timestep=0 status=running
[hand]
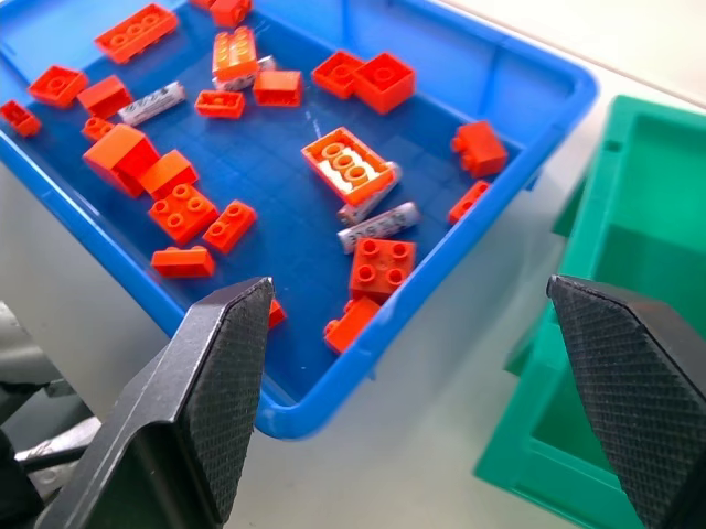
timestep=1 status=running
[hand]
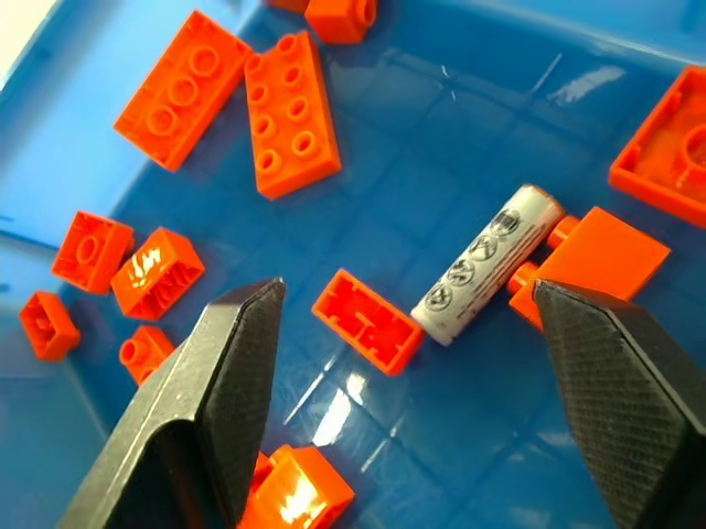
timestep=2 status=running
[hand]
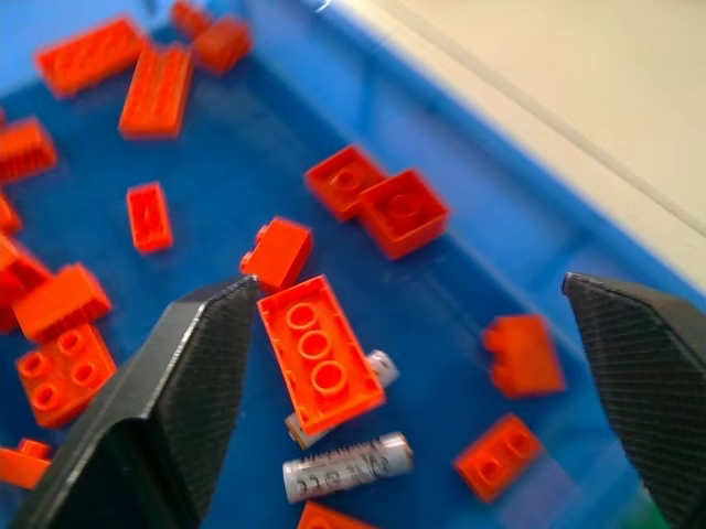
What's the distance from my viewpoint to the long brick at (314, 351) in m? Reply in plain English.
Estimated at 0.169 m.
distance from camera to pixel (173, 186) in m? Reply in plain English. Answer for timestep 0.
Its depth is about 0.264 m.
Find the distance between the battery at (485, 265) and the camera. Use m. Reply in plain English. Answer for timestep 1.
About 0.121 m from the camera.
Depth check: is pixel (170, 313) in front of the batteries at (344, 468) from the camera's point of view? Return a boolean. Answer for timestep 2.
True
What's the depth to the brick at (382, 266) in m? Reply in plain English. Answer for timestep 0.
0.222 m, roughly.
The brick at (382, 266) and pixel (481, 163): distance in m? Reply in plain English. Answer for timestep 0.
My estimate is 0.088 m.
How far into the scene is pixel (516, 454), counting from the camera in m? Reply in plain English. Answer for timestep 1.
It's about 0.115 m away.
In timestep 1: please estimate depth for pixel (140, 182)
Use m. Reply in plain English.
I'd say 0.204 m.
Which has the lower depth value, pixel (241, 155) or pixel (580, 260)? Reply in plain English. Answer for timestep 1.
Pixel (580, 260) is the nearer one.
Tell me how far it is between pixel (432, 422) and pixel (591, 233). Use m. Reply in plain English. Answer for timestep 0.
0.105 m
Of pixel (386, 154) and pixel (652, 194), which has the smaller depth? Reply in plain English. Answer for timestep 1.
Pixel (652, 194) is closer to the camera.
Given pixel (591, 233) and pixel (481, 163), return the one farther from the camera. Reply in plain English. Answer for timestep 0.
Probably pixel (481, 163).
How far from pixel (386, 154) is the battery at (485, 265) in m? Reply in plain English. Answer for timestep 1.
Roughly 0.056 m.
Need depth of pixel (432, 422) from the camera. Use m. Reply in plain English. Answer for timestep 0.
Maybe 0.198 m.
